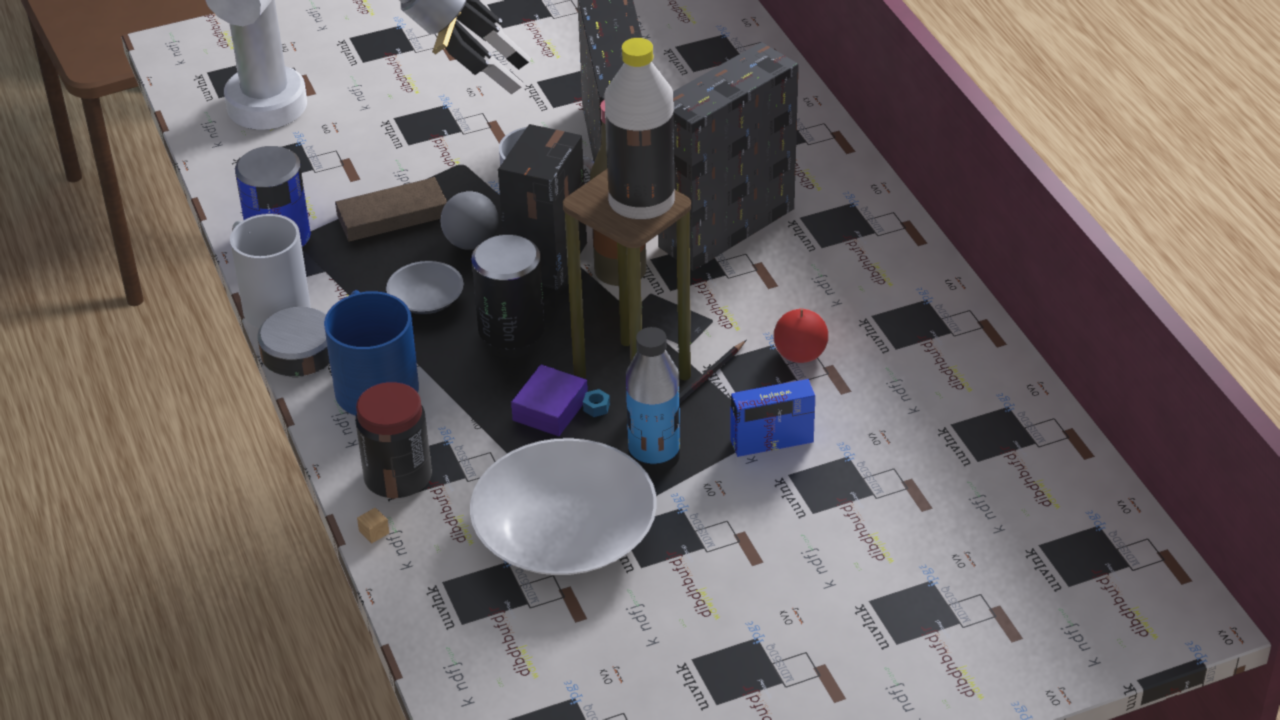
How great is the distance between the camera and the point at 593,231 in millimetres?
2616

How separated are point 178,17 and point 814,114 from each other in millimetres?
1334

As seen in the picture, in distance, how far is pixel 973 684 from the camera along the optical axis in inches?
86.93

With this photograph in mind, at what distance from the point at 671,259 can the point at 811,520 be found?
437 millimetres

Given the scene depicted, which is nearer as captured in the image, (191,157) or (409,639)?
(409,639)

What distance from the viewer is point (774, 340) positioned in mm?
2530

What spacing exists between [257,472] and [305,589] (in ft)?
0.873

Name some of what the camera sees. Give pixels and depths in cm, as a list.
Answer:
- box (390, 209): 272.1 cm
- cube (373, 525): 234.7 cm

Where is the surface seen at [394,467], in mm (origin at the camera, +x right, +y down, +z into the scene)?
(-249, 109, 2367)

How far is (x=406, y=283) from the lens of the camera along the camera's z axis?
2.643 meters

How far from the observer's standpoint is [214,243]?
8.910 feet

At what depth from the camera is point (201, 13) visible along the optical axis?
377.3cm

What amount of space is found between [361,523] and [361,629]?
1084mm

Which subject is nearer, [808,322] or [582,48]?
[808,322]

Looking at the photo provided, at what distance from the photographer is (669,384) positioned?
234.8cm

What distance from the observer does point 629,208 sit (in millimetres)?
2341

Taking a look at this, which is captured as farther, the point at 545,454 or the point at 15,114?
the point at 15,114

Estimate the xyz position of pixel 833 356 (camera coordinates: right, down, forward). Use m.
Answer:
(0.212, -0.004, 2.550)
